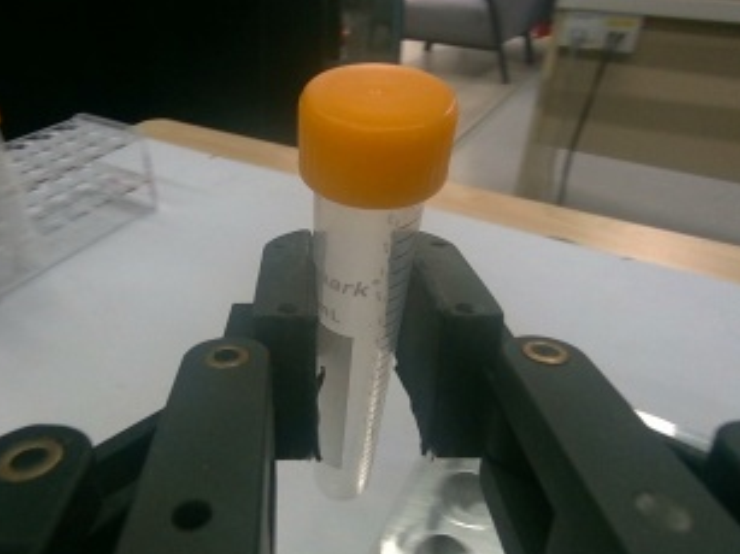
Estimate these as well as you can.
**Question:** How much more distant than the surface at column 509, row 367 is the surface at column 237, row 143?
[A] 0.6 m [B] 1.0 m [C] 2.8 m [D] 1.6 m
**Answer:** A

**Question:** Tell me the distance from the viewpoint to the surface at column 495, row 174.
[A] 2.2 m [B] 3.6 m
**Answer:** A

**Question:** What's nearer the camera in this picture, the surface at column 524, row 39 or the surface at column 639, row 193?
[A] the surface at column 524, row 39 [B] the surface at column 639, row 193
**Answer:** B

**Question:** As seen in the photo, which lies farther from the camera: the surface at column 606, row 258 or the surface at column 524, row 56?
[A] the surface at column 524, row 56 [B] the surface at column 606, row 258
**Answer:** A

